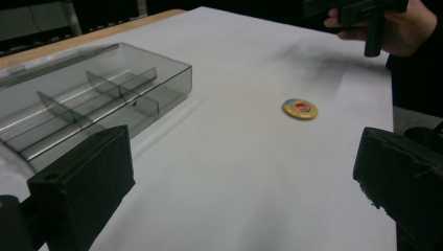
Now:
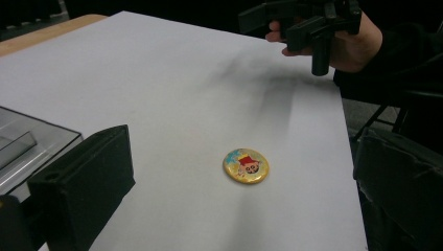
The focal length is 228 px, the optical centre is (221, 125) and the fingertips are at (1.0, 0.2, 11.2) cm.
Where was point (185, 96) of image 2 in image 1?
[252, 65]
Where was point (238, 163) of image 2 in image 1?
[294, 105]
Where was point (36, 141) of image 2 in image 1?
[156, 76]
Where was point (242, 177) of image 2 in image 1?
[297, 113]
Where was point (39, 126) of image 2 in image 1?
[161, 62]
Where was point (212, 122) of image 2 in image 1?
[274, 82]
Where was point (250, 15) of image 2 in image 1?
[313, 2]
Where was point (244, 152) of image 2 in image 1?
[299, 100]
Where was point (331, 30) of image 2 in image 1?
[381, 9]
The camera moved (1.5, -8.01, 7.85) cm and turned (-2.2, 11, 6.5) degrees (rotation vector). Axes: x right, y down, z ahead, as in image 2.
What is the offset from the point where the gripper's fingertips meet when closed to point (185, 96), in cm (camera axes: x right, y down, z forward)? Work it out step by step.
Match in image 1: (252, 65)
Lens distortion: small
Without the rotation = (252, 65) rotated by (2.2, -11, -6.5) degrees = (201, 55)
Disparity in y = 55 - 96 = -41 px
Pixels from centre = 55 - 125 = -70 px
Depth = (focal length × move down - pixels from centre × move ahead) / disparity = (228 × (-8.01) - (-70) × 7.85) / (-41) = (-1826.28 - (-549.5)) / (-41) = -1276.78 / (-41) = 31.1 cm
Right of the camera = (x - centre x) × depth / focal length = (185 - 221) × 31.1 / 228 = -4.9 cm
Down from the camera = (y - centre y) × depth / focal length = (96 - 125) × 31.1 / 228 = -4.0 cm
Offset = (right, down, depth) - fingertips = (-4.9, -4.0, 31.1) - (1.0, 0.2, 11.2) = (-5.9, -4.2, 19.9) cm
Between the fingers? no
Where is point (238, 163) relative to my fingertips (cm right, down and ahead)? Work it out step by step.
Match in image 1: (294, 105)
Lens distortion: small
Without the rotation = (294, 105) rotated by (2.2, -11, -6.5) degrees = (245, 92)
Disparity in y = 92 - 163 = -71 px
Pixels from centre = 92 - 125 = -33 px
Depth = (focal length × move down - pixels from centre × move ahead) / disparity = (228 × (-8.01) - (-33) × 7.85) / (-71) = (-1826.28 - (-259.05)) / (-71) = -1567.23 / (-71) = 22.1 cm
Right of the camera = (x - centre x) × depth / focal length = (238 - 221) × 22.1 / 228 = 1.6 cm
Down from the camera = (y - centre y) × depth / focal length = (163 - 125) × 22.1 / 228 = 3.7 cm
Offset = (right, down, depth) - fingertips = (1.6, 3.7, 22.1) - (1.0, 0.2, 11.2) = (0.6, 3.5, 10.9) cm
Between the fingers? no
